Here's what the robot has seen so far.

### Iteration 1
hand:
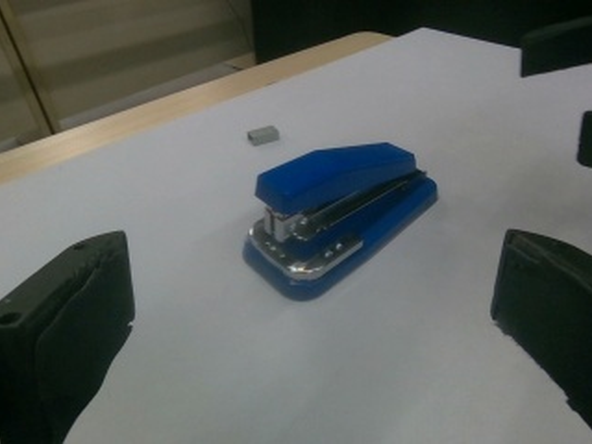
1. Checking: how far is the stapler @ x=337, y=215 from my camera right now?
Approx. 0.225 metres
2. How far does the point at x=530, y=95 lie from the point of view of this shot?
Approx. 0.400 metres
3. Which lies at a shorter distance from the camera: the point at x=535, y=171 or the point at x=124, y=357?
The point at x=124, y=357
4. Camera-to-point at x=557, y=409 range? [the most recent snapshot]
Approx. 0.172 metres

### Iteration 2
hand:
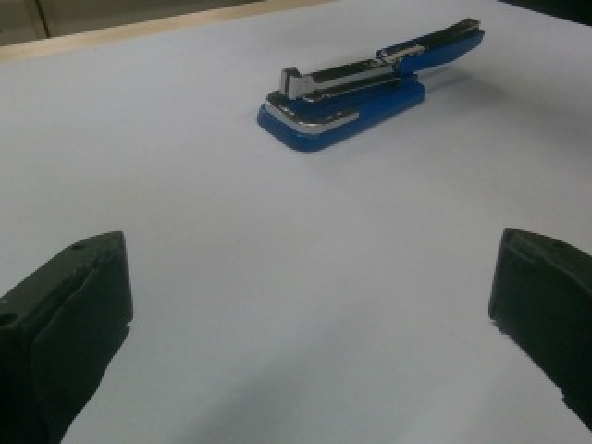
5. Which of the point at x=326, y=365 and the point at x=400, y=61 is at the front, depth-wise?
The point at x=326, y=365

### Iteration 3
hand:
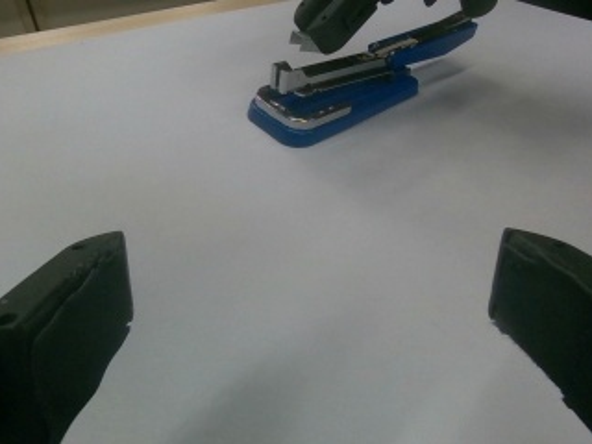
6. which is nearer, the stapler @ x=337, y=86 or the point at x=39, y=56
The stapler @ x=337, y=86
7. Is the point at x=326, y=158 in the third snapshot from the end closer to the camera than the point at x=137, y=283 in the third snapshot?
No
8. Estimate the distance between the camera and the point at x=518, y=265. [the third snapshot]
Approx. 0.084 metres
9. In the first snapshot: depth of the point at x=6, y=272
Approx. 0.224 metres
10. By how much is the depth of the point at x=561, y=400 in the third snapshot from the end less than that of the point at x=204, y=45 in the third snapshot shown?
0.178 metres
